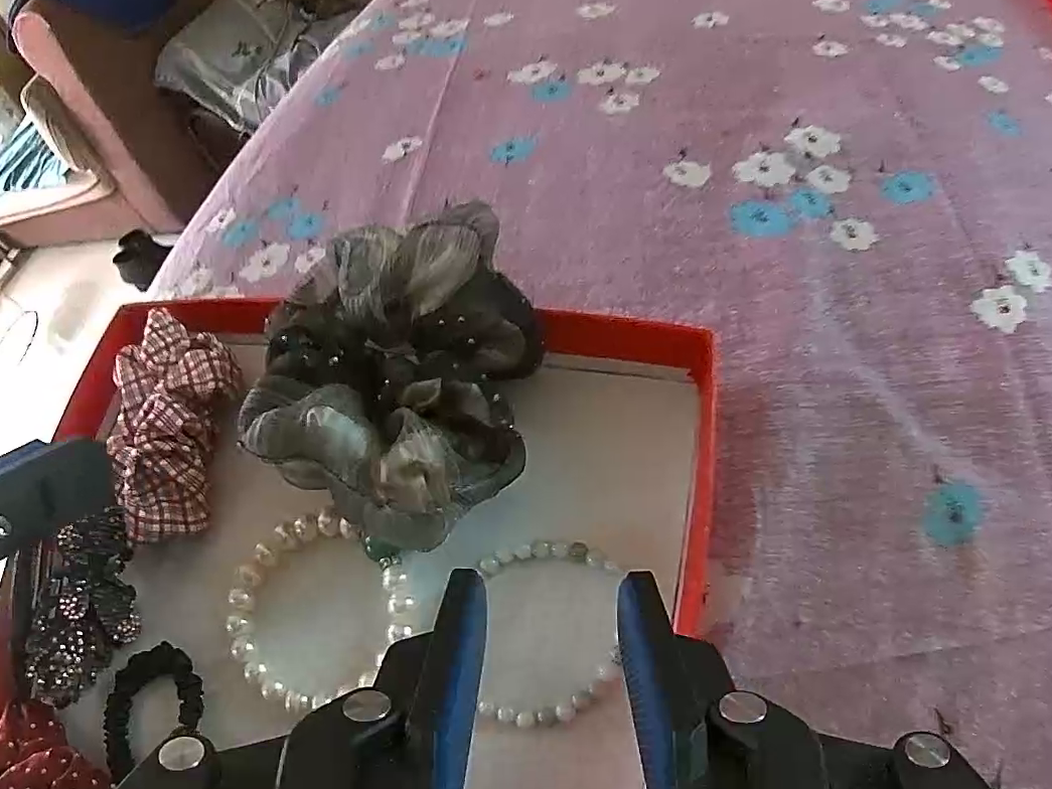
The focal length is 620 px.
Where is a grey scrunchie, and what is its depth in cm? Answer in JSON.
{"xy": [398, 388], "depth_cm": 17.3}
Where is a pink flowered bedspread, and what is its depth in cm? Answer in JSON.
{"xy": [911, 238], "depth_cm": 21.9}
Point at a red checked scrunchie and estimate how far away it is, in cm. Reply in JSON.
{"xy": [166, 429], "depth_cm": 18.9}
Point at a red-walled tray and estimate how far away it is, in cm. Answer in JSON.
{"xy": [700, 459], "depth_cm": 17.9}
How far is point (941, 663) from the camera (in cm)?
15.0
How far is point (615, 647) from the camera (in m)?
0.17
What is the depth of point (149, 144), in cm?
131.3
